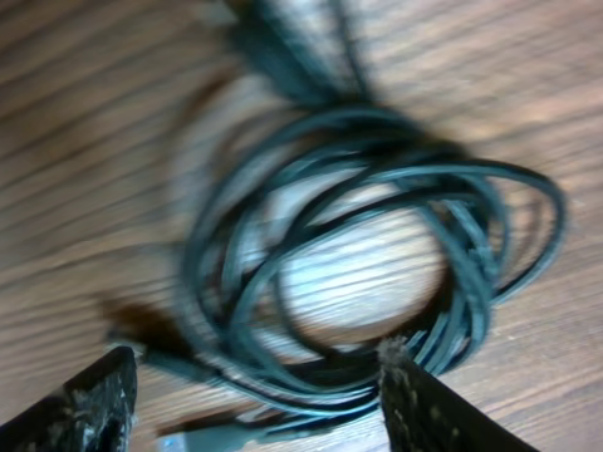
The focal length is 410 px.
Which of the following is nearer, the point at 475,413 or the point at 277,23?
the point at 475,413

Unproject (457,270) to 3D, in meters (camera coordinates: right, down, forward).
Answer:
(0.056, 0.016, 0.154)

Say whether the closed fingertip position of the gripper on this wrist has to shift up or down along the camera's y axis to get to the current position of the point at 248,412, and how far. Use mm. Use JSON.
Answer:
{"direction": "down", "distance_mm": 53}

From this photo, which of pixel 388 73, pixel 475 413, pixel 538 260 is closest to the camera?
pixel 475 413

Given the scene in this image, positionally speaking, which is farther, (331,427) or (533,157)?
(331,427)

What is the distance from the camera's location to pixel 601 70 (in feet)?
0.434

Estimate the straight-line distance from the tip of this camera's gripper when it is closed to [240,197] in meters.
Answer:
0.054

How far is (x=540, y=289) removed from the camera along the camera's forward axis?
18.5cm

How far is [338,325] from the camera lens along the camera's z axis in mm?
169

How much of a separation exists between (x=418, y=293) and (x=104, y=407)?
4.96 inches

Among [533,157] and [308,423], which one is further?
[308,423]

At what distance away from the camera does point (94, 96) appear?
101 millimetres

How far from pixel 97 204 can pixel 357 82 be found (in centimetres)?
8.3

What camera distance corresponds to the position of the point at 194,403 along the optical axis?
0.176 m

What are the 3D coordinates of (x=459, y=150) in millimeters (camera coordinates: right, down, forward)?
(50, -24, 136)

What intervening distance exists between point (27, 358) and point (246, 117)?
0.396 ft

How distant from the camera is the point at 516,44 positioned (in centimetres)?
12.1

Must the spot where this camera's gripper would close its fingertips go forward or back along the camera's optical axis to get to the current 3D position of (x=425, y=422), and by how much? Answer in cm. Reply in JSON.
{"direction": "back", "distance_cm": 1.8}

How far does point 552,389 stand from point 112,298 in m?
0.235

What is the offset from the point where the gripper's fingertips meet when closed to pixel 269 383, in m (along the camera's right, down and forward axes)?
(-0.004, 0.030, 0.070)

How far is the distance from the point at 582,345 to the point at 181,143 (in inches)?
8.66

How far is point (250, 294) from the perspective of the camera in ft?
0.456

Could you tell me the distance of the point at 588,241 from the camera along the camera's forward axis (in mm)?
175

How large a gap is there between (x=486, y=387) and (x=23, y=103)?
23.7cm

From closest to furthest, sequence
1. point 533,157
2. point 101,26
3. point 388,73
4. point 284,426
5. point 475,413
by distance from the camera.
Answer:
point 475,413 < point 101,26 < point 388,73 < point 533,157 < point 284,426

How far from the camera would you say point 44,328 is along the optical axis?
13.6 cm

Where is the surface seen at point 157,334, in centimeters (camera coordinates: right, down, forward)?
(-5.4, 4.1, 15.0)
